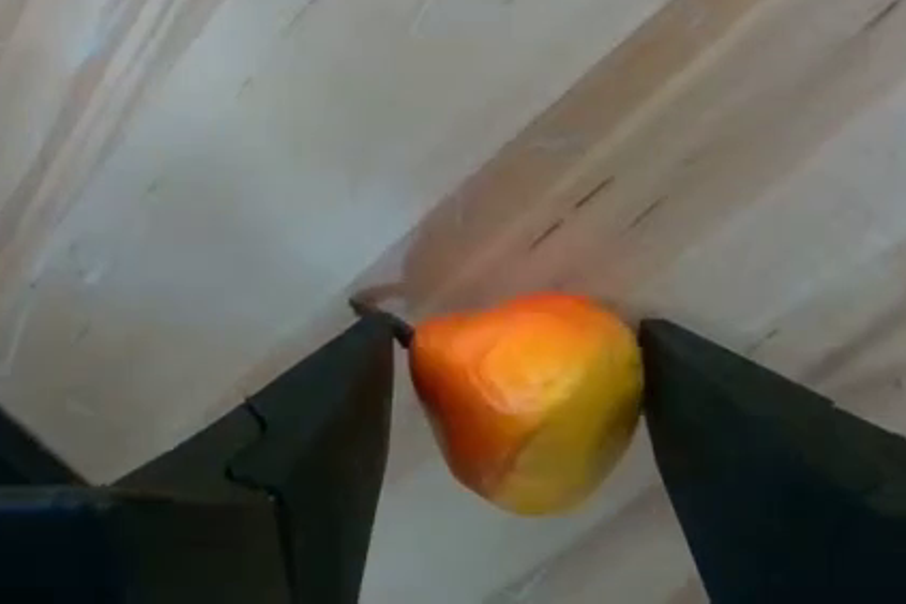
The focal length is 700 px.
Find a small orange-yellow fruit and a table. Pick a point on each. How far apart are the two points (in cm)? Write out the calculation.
Small orange-yellow fruit: pixel (527, 399), depth ≈ 8.9 cm
Table: pixel (191, 112), depth ≈ 10.9 cm
Difference across the image ≈ 6.5 cm
Depth difference = 10.9 - 8.9 = 2.0 cm
Straight-line distance = sqrt(difference across the image^2 + depth difference^2) = sqrt(6.5^2 + 2.0^2) = 6.8 cm
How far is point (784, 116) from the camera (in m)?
0.091
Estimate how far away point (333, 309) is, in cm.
11.9
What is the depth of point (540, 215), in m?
0.104
